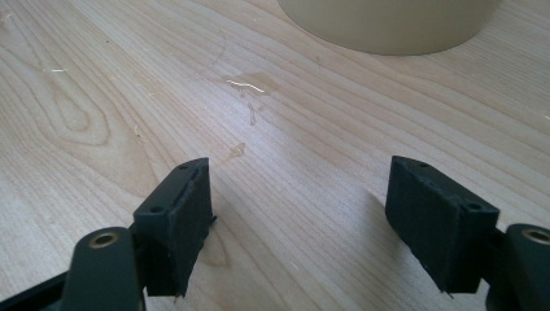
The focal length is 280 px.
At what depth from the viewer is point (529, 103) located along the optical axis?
13.2cm

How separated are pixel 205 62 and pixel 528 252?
14.3cm

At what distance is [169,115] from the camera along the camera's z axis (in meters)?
0.130

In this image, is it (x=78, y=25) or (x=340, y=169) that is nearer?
(x=340, y=169)

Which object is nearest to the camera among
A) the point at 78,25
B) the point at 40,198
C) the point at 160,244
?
the point at 160,244

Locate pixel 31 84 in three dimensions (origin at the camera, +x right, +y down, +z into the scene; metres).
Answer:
(-0.122, -0.035, 0.141)

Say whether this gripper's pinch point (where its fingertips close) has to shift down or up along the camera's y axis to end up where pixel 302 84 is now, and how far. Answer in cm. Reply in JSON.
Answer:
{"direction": "up", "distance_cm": 4.1}

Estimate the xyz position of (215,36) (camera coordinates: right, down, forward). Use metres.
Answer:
(-0.033, -0.067, 0.158)

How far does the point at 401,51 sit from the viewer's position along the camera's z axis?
0.146 metres

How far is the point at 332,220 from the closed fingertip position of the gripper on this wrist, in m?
0.023

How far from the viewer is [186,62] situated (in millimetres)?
148

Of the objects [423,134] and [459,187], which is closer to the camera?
[459,187]

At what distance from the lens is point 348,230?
0.103 metres

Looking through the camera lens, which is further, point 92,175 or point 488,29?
point 488,29

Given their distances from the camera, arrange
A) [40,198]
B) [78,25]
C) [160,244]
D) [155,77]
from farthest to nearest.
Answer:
[78,25] → [155,77] → [40,198] → [160,244]

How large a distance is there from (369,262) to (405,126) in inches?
2.50

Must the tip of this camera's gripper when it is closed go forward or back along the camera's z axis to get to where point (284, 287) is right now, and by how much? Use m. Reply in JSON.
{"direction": "back", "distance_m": 0.019}

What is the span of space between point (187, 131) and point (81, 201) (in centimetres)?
4.9

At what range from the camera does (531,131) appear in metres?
0.124

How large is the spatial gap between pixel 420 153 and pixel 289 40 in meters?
0.090

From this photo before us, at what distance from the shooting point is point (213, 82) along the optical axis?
0.141 metres

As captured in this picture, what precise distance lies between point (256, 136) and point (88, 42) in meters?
0.116

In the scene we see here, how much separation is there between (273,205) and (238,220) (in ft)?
0.047

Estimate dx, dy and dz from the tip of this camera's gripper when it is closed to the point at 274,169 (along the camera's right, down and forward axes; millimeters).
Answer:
(-9, -1, 4)

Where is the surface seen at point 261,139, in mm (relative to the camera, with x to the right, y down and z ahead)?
(-6, -7, 123)

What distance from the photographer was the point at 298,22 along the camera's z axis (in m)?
0.162

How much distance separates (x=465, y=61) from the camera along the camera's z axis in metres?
0.147
